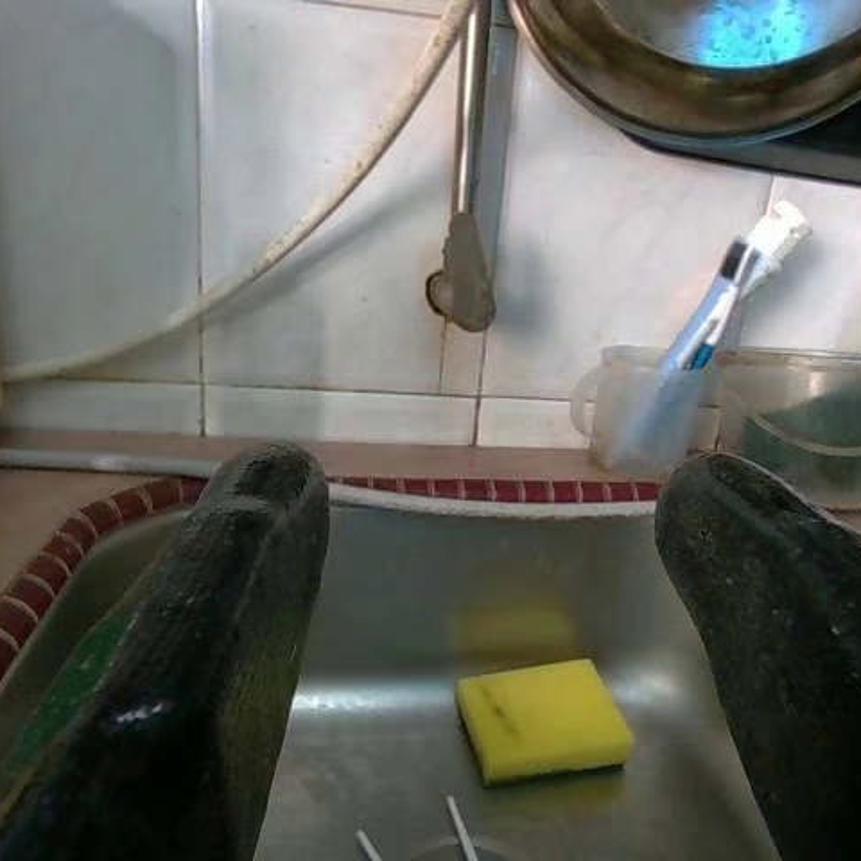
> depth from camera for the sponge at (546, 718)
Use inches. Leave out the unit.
17.9
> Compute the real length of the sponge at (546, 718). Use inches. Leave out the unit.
4.0
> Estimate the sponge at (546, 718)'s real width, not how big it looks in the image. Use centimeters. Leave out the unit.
7.1
